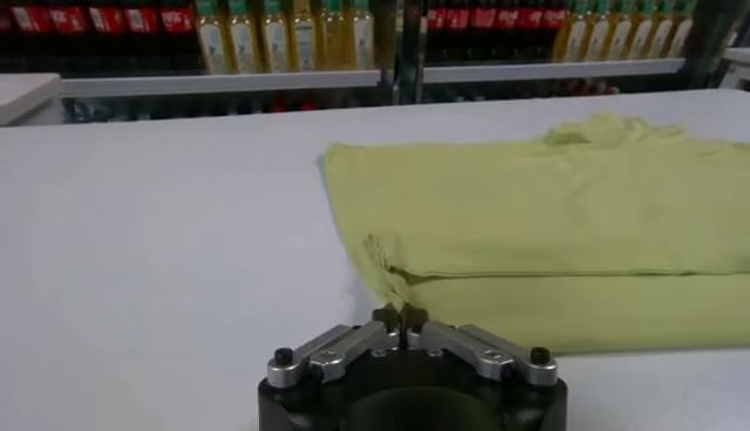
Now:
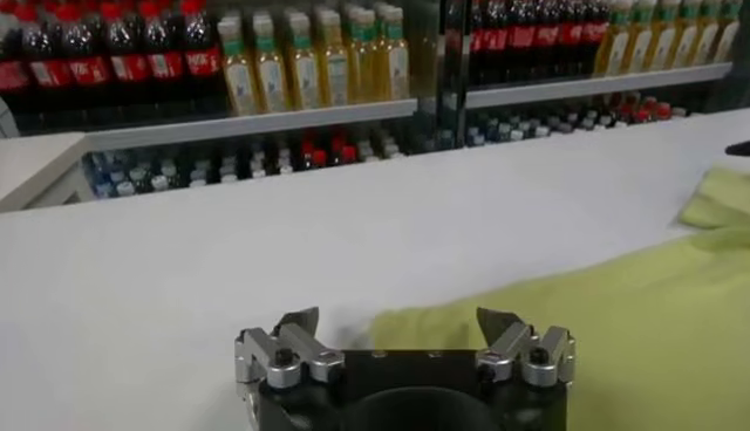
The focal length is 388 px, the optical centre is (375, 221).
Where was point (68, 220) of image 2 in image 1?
[32, 138]
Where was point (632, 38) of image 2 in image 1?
[589, 27]
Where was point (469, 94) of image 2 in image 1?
[426, 69]
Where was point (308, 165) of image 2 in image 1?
hidden
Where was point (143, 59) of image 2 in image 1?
[120, 12]
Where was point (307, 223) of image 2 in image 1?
[226, 151]
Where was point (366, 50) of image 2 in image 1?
[333, 20]
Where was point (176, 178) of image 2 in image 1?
hidden
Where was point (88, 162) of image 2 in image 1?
[70, 110]
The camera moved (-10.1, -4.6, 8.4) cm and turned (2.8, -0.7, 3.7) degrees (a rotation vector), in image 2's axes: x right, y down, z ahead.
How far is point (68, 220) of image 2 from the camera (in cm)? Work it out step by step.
Match in image 1: (32, 138)
Lens distortion: small
Without the rotation = (32, 138) rotated by (-2.8, 0.7, -3.7) degrees = (39, 180)
Parallax in y = 180 - 220 = -40 px
Pixels from centre = 180 - 221 = -41 px
Depth = (focal length × move down - pixels from centre × move ahead) / parallax = (388 × (-4.6) - (-41) × 8.4) / (-40) = (-1784.8 - (-344.4)) / (-40) = -1440.4 / (-40) = 36.0 cm
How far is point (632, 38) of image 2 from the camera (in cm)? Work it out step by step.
Match in image 1: (589, 27)
Lens distortion: small
Without the rotation = (589, 27) rotated by (-2.8, 0.7, -3.7) degrees = (578, 36)
Parallax in x = 578 - 632 = -54 px
Pixels from centre = 578 - 375 = 203 px
Depth = (focal length × move right - pixels from centre × move ahead) / parallax = (388 × (-10.1) - 203 × 8.4) / (-54) = (-3918.8 - 1705.2) / (-54) = -5624 / (-54) = 104.1 cm
